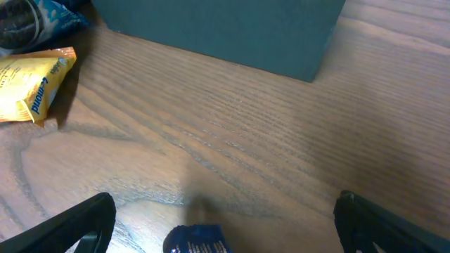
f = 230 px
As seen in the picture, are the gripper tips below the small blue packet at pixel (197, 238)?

no

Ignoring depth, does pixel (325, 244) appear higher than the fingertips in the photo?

no

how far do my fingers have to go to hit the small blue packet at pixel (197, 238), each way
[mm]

left 13 mm, then down 32 mm, then forward 11 mm

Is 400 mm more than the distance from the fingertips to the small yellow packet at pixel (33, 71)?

yes

